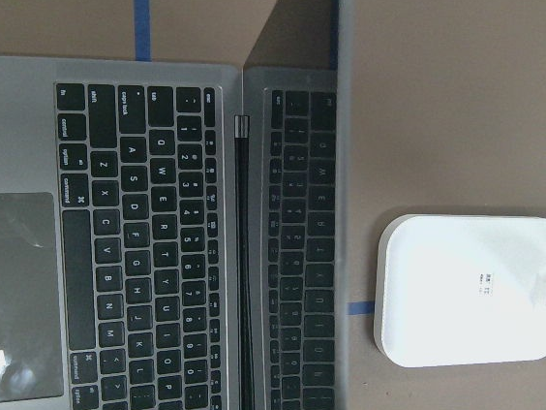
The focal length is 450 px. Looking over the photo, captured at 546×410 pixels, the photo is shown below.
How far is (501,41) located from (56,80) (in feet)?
1.108

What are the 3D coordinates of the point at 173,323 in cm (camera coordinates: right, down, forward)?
(-7.0, 8.4, 31.7)

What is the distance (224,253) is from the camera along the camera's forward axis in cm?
32.4

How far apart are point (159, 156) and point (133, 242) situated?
0.062 metres

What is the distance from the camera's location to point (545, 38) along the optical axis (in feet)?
1.231

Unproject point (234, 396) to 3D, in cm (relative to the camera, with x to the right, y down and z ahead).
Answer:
(-2.8, 14.3, 33.2)

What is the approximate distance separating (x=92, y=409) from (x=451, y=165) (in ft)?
1.069

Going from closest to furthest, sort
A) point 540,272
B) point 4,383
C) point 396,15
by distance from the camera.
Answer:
point 4,383 → point 396,15 → point 540,272

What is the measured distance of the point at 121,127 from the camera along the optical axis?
30.2 centimetres

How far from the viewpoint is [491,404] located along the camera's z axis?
0.389m

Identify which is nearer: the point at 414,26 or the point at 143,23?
the point at 143,23

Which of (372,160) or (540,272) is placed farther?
(540,272)

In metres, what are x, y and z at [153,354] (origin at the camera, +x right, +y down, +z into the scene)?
(-0.085, 0.106, 0.315)

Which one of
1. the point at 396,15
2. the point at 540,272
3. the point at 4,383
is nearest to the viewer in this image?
the point at 4,383

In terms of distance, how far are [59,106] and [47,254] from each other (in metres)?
0.098

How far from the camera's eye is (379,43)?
0.343 m

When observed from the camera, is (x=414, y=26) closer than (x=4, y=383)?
No

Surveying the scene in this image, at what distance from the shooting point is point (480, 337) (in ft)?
1.209

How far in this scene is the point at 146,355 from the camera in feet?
1.030

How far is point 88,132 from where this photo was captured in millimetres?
298

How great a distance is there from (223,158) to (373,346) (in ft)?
0.628

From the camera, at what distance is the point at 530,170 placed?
1.250 feet

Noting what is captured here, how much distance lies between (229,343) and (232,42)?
0.216 metres
